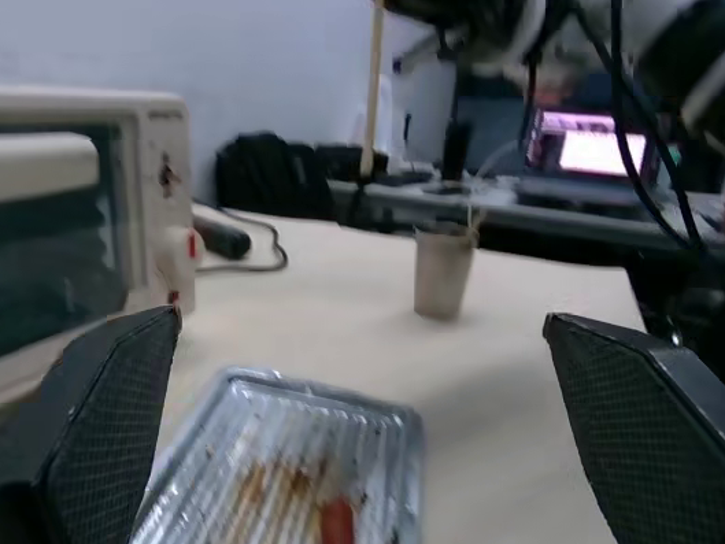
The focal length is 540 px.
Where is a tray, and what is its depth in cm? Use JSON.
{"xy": [269, 444], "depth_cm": 32.0}
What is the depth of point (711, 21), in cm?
31.5
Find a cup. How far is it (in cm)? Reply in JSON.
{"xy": [446, 244], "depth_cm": 51.8}
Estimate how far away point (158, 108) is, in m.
0.37
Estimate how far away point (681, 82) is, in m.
0.33
